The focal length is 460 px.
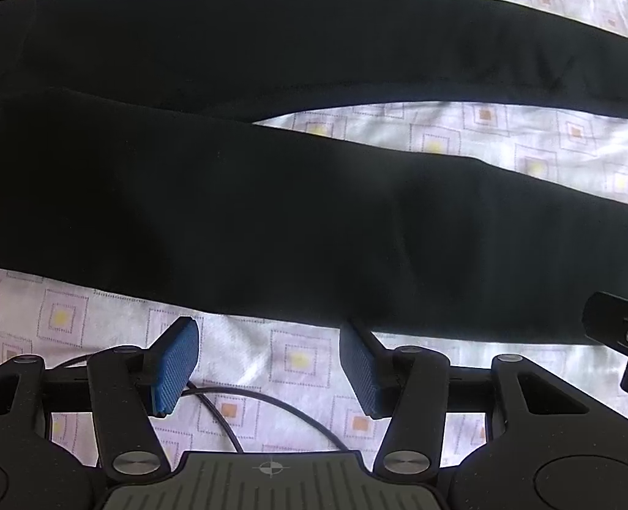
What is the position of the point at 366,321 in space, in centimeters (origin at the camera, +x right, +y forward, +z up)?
(3.4, 29.1, -4.3)

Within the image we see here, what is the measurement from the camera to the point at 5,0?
0.36 metres

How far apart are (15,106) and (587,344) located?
0.48m

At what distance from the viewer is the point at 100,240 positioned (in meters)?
0.29

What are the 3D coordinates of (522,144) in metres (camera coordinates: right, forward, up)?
(0.166, 0.325, 0.084)

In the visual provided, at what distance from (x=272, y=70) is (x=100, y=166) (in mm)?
151

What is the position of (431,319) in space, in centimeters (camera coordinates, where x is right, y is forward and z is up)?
(7.7, 29.1, -4.2)

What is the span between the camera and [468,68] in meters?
0.34

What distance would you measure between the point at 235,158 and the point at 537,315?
0.24m

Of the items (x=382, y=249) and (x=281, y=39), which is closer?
(x=382, y=249)

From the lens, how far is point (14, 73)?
1.086 ft

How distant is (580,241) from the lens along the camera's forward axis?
30.1 cm

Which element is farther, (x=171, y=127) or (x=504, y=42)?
(x=504, y=42)

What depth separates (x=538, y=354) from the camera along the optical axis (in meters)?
0.29

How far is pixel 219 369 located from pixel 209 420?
0.04 metres

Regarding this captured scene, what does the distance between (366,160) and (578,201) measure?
17.2cm

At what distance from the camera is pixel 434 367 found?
0.305ft

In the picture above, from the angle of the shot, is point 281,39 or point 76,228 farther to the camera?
point 281,39

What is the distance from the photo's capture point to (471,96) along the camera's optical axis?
33.3cm

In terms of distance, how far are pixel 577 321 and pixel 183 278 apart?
0.28 m

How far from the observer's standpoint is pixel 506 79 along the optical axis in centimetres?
33.9
